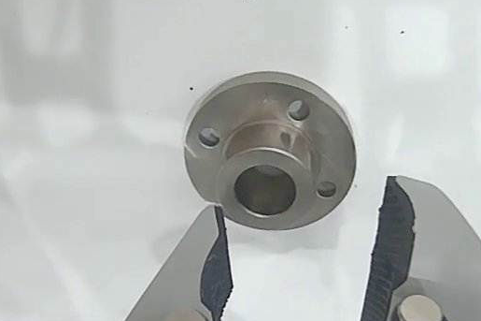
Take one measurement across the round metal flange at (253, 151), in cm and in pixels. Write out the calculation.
Real span: about 5.5 cm
Endpoints: (183, 151), (356, 151)
Span in pixels = 356 - 183 = 173 px
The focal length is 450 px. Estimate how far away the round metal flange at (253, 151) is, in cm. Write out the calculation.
Depth = focal length * real span / span in pixels = 450 * 5.5 / 173 = 14.3 cm
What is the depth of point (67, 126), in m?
0.147
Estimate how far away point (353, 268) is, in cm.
18.4
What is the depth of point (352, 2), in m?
0.123
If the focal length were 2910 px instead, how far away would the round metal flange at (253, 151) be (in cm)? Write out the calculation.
Depth = focal length * real span / span in pixels = 2910 * 5.5 / 173 = 92.5 cm
